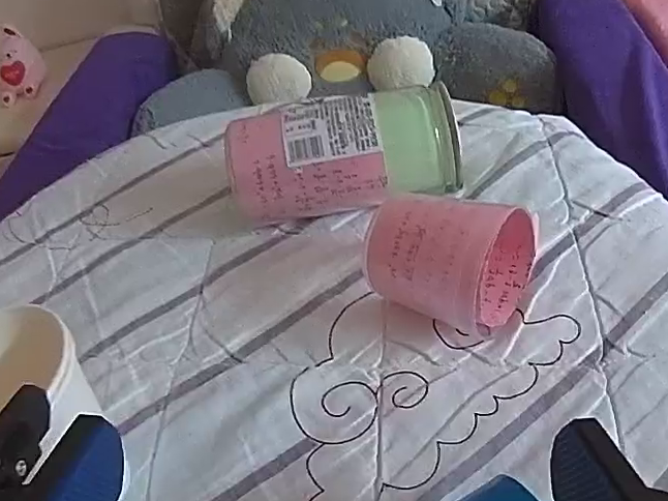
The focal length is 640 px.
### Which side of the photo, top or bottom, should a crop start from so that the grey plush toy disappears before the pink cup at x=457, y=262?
top

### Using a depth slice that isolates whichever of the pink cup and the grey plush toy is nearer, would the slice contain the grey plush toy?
no

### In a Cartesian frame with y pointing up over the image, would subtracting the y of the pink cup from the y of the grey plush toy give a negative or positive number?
positive

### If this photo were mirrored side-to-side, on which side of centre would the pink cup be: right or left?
left

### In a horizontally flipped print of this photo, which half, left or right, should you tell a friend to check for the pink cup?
left

